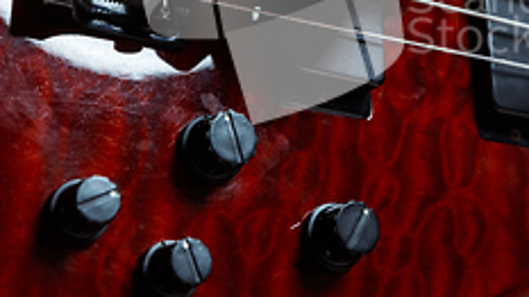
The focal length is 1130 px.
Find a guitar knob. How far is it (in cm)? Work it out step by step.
Pixel: (216, 146)
Edge pixels: (182, 162), (253, 128)
Apparent size = √((253 − 182)² + (162 − 128)²) = 79 px
Actual size ≈ 2.3 cm
Distance = focal length × actual size / apparent size = 1130 × 2.3 / 79 = 32.9 cm
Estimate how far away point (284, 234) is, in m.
0.352
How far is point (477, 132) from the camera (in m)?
0.414
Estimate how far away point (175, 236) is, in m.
0.331
